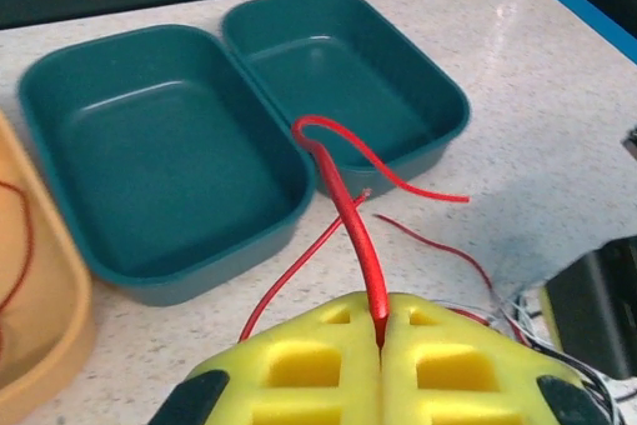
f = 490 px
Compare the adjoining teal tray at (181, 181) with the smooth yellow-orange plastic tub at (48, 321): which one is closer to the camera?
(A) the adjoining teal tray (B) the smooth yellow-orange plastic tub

(B)

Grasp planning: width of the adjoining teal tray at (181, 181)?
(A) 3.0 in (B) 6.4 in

(B)

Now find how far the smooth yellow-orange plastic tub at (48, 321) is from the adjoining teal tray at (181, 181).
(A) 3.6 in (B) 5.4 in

(B)

